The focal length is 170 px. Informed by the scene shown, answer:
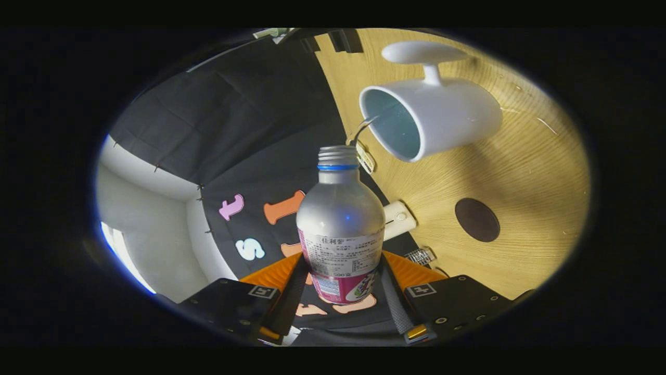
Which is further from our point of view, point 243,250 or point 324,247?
point 243,250

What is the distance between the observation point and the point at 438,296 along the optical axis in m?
0.055

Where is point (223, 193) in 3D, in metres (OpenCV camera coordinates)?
(-0.677, -0.007, 0.864)

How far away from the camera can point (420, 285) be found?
6.9 centimetres

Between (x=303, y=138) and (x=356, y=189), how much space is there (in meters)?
0.790

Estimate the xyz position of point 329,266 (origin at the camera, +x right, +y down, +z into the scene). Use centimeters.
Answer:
(-0.5, 5.6, 10.5)

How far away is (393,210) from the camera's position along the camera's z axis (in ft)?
1.373

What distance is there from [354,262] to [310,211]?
47 millimetres

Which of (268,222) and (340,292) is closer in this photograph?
(340,292)

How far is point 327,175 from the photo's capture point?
0.104 metres

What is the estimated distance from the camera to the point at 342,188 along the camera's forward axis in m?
0.102

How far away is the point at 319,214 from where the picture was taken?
98 millimetres

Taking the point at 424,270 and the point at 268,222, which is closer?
the point at 424,270

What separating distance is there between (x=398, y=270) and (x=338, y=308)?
91.7cm

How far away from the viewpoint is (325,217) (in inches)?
3.80

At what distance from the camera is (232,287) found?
67mm

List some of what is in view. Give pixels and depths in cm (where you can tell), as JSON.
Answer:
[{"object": "wooden table", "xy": [525, 166]}, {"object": "cup", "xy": [432, 117]}, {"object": "bottle", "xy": [341, 224], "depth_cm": 9.5}]

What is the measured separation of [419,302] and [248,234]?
96.2cm
